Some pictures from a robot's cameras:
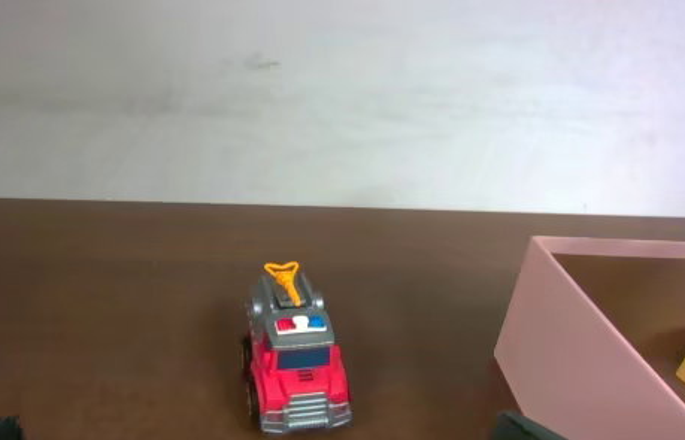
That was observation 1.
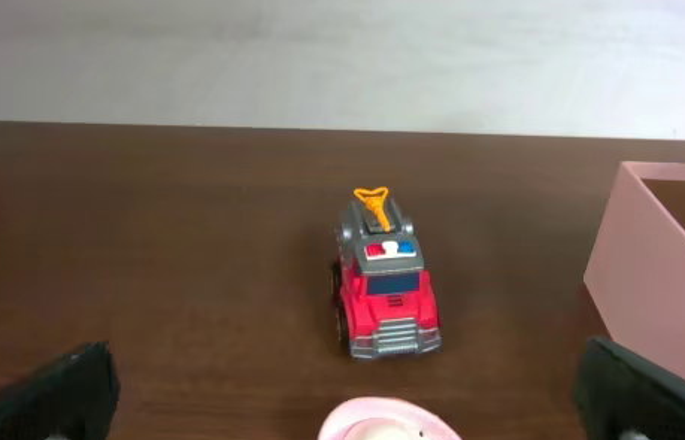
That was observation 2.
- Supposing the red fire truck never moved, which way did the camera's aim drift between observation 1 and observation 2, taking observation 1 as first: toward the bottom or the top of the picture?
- the bottom
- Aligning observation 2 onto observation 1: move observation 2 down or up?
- down
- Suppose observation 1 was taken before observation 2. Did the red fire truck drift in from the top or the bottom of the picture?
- the bottom
